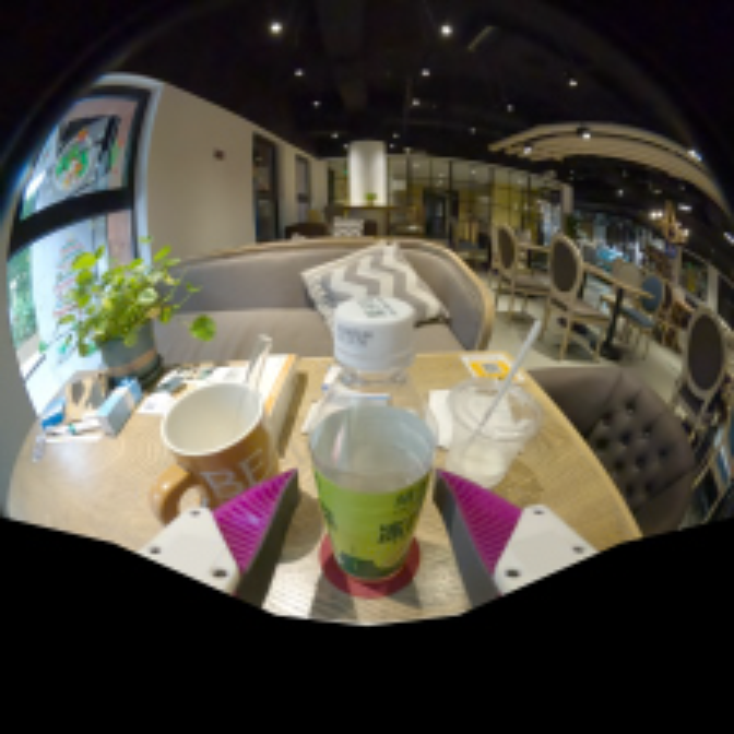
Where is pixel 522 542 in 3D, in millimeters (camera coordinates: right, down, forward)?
(52, 60, 72)

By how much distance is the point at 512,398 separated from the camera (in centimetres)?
24.3

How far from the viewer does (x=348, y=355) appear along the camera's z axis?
9.4 centimetres

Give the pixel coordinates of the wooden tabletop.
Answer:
[99,486]

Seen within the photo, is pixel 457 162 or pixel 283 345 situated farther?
pixel 457 162

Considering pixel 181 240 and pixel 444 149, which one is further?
pixel 444 149

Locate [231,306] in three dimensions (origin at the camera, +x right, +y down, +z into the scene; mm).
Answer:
(-730, -313, 1371)

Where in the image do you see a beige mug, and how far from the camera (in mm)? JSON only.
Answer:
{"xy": [221, 427], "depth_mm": 227}

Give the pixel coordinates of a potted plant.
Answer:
[126, 303]

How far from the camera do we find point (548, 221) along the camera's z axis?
499.5cm

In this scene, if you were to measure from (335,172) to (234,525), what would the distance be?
6.818 metres

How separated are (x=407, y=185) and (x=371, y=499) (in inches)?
246.36

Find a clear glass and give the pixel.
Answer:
(493,417)

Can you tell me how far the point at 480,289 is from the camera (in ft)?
3.194

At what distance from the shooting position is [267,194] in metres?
3.325

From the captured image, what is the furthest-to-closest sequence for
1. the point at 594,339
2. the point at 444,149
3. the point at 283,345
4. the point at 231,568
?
the point at 444,149 > the point at 594,339 > the point at 283,345 > the point at 231,568

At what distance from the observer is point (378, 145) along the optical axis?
3.951m

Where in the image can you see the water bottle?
[371, 460]

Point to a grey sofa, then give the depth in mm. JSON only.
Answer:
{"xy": [253, 286], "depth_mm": 1336}

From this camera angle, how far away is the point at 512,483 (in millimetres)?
273

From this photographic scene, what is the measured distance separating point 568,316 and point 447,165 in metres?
4.815

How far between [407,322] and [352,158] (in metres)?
5.399

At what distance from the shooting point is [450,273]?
116.5cm
